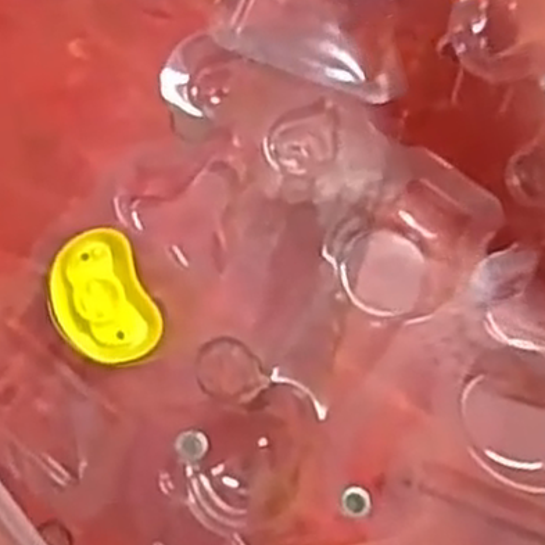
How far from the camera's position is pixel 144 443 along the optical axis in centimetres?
36.0

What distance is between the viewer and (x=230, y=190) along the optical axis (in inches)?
15.10

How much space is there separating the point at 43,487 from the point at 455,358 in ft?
0.49

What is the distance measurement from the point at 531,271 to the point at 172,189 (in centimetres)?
13.6

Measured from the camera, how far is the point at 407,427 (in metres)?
0.37

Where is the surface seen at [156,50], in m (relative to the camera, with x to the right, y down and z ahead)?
(-0.046, -0.088, 0.397)

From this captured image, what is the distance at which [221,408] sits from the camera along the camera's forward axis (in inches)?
14.52

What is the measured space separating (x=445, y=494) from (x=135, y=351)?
11.6 cm

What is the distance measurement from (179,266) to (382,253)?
7.5cm

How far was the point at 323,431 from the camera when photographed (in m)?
0.37

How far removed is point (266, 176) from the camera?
38.3 cm

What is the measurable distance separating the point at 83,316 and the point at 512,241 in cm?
16.0

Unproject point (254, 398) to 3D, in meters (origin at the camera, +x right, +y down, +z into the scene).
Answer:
(-0.007, 0.044, 0.371)

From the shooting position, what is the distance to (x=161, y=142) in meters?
0.39

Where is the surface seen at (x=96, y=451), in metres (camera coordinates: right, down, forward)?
(-0.061, 0.061, 0.356)

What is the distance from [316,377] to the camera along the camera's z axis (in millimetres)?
372

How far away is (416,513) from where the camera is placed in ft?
1.20

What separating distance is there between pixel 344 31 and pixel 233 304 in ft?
0.39
